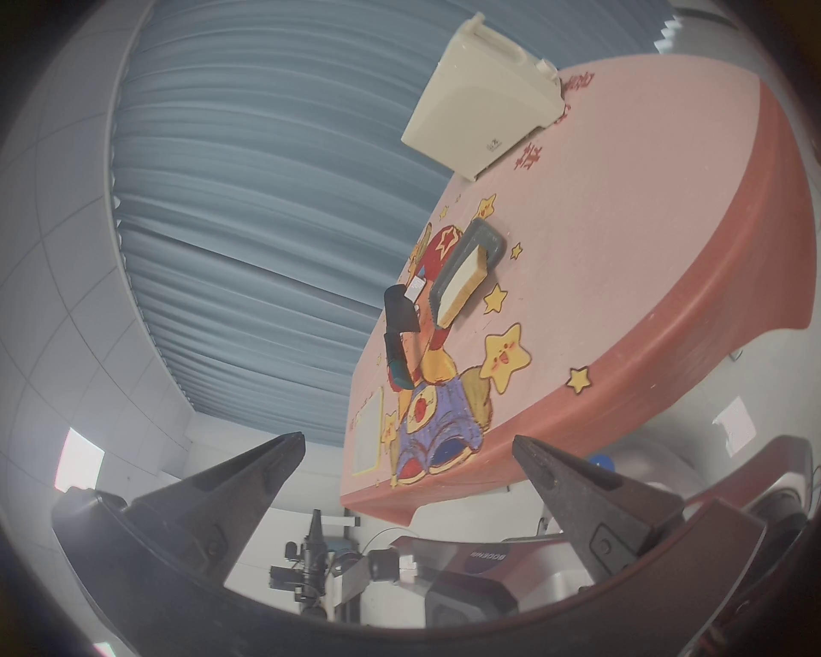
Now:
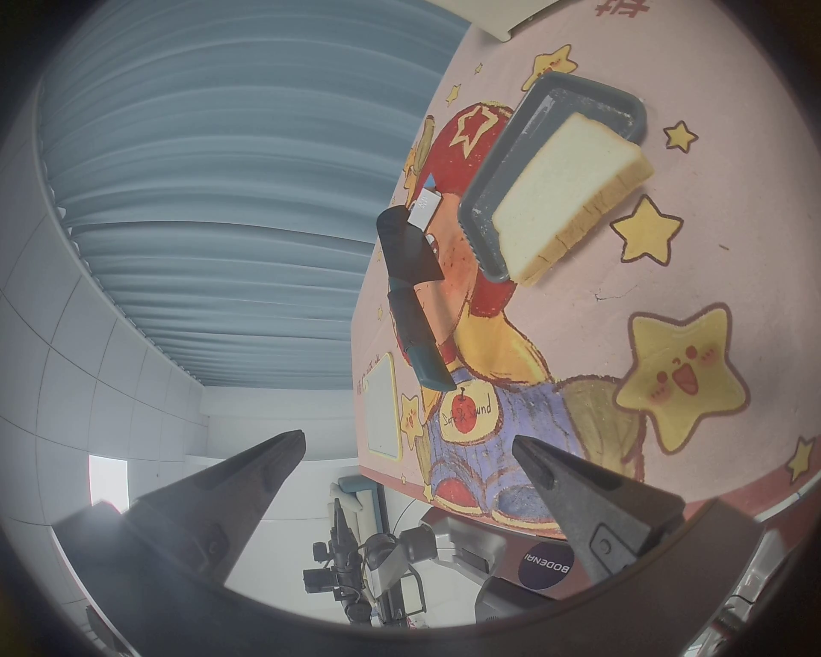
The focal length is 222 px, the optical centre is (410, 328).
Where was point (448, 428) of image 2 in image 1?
[411, 423]
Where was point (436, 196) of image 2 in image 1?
[423, 281]
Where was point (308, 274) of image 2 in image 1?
[321, 326]
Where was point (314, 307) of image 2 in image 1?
[320, 357]
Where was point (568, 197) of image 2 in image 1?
[458, 288]
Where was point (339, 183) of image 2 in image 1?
[360, 255]
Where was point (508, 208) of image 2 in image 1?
[445, 292]
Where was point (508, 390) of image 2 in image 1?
[441, 386]
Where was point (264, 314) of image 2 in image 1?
[273, 355]
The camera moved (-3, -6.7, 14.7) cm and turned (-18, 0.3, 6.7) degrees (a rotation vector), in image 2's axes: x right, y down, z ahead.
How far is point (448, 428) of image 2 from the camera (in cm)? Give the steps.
Same point in image 1: (411, 423)
Lens distortion: small
With the camera's turn undone = (411, 423) rotated by (18, -0.3, -6.7) degrees = (416, 348)
Parallax in y = 348 − 428 = -80 px
Pixels from centre = 348 − 328 = 20 px
Depth = (focal length × move down − pixels from centre × move ahead) ÷ parallax = (222 × (-6.7) − 20 × 14.7) ÷ (-80) = (-1487.4 − 294) ÷ (-80) = -1781.4 ÷ (-80) = 22.3 cm
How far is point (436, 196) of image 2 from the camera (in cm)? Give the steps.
Same point in image 1: (423, 281)
Lens distortion: too large to triangulate
Depth by eye ≈ 25.3 cm
